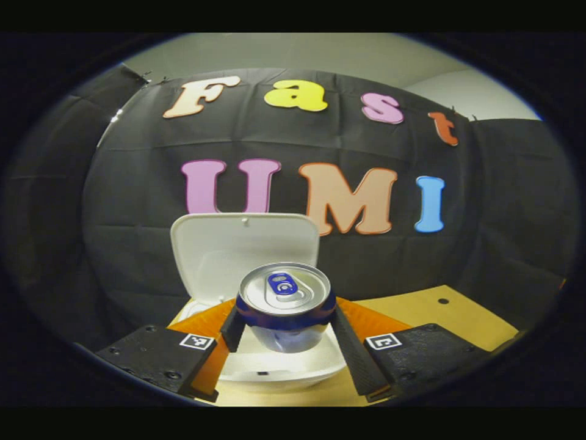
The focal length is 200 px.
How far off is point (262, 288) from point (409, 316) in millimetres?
733

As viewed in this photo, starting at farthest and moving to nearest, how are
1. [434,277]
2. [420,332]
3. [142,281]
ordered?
[434,277], [142,281], [420,332]

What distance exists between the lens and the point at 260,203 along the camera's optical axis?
1.909ft

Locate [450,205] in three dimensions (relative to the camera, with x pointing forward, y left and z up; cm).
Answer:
(60.8, -65.7, 7.0)

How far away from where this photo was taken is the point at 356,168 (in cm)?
59.5

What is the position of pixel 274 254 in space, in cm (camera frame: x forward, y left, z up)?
(26.0, 2.5, -5.4)

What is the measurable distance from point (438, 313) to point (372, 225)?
0.528 m

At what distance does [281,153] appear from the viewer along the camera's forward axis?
1.869 ft

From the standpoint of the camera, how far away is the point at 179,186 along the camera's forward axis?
54.3 centimetres

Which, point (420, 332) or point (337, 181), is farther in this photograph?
point (337, 181)

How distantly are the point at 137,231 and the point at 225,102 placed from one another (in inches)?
24.25

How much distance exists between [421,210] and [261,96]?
0.778 meters

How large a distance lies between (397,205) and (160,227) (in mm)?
838

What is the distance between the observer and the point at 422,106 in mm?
571

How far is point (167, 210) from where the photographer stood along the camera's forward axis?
0.544 m

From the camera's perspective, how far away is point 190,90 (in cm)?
53.6

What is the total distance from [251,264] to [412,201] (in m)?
0.648

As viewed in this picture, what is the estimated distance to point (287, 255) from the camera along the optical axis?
26.3 centimetres

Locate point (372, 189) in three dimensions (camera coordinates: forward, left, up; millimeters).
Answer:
(608, -271, 119)

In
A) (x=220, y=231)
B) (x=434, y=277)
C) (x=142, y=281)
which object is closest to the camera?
(x=220, y=231)

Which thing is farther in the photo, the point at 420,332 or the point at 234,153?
the point at 234,153

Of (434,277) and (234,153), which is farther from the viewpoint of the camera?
(434,277)

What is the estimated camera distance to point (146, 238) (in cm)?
53.4
